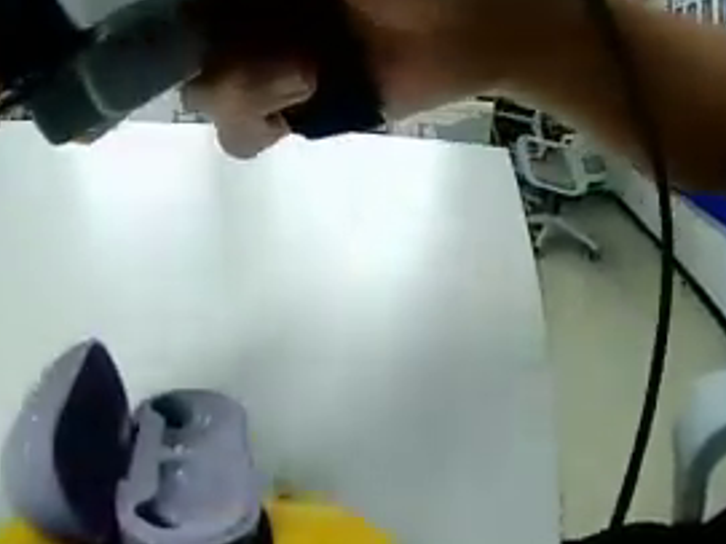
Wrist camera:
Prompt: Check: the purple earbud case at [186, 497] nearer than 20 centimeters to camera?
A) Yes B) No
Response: A

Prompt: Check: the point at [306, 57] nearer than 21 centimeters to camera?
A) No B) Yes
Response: B

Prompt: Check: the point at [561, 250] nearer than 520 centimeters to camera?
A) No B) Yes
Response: B

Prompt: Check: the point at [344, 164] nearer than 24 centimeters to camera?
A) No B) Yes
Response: A

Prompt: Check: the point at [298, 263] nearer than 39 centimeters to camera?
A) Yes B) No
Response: A

